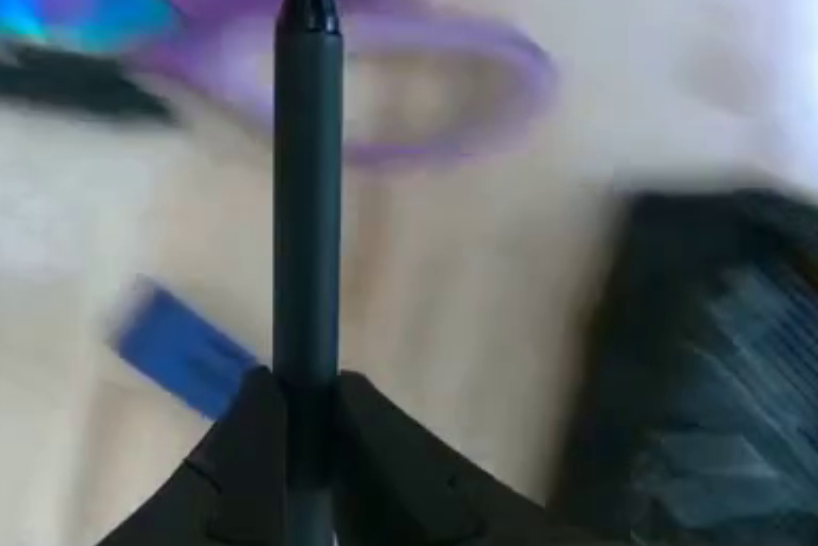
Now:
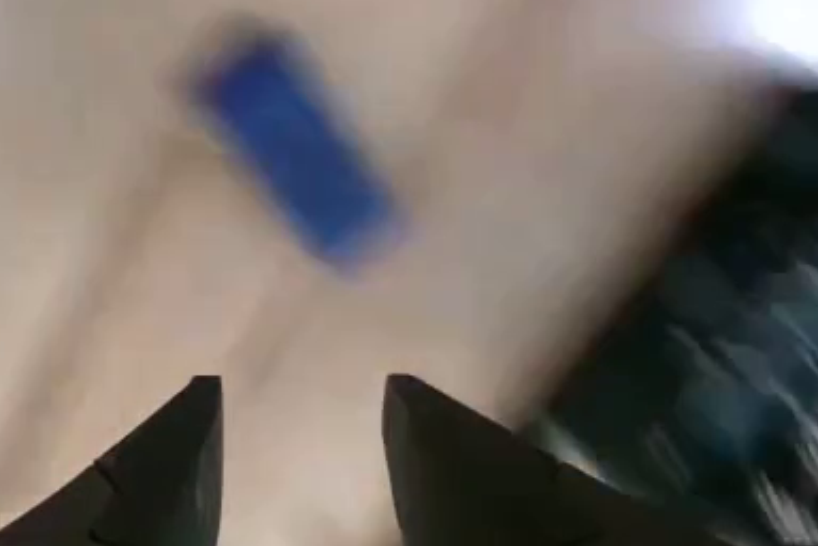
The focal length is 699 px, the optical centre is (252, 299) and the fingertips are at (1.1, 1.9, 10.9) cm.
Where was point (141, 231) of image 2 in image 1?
[111, 425]
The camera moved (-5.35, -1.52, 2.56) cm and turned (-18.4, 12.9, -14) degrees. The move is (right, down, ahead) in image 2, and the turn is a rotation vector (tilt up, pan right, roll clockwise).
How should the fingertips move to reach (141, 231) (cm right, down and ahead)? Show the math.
Same point in image 1: (111, 425)
Lens distortion: small
With the camera's turn undone = (111, 425) rotated by (18.4, -12.9, 14) degrees = (-65, 139)
Disparity in x = -65 − 141 = -206 px
Pixels from centre = -65 − 252 = -317 px
Depth = (focal length × move right − pixels from centre × move ahead) / disparity = (699 × (-5.35) − (-317) × 2.56) / (-206) = (-3739.65 − (-811.52)) / (-206) = -2928.13 / (-206) = 14.2 cm
Right of the camera = (x − centre x) × depth / focal length = (141 − 252) × 14.2 / 699 = -2.3 cm
Down from the camera = (y − centre y) × depth / focal length = (231 − 299) × 14.2 / 699 = -1.4 cm
From the fingertips = (right, down, depth) − fingertips = (-2.3, -1.4, 14.2) − (1.1, 1.9, 10.9) = (-3.4, -3.3, 3.3) cm
Is that point where the fingertips would close? no
